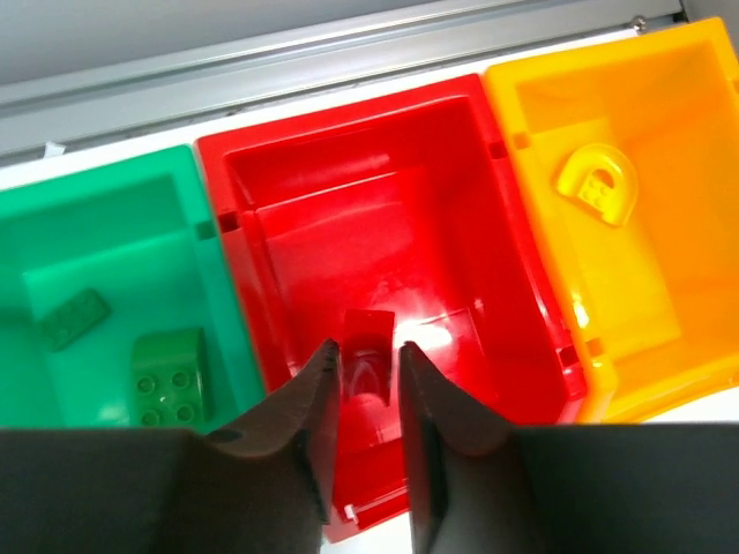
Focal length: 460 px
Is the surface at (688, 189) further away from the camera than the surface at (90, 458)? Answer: yes
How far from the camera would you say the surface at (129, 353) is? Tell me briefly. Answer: 232 millimeters, roughly.
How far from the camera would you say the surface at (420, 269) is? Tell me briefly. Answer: Depth: 255 millimeters.
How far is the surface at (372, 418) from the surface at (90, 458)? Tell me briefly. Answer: ~219 millimeters
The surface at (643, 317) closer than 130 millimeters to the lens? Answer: no
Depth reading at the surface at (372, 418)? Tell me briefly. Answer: Approximately 243 millimeters.
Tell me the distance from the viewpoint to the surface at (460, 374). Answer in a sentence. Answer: Its depth is about 251 millimeters.
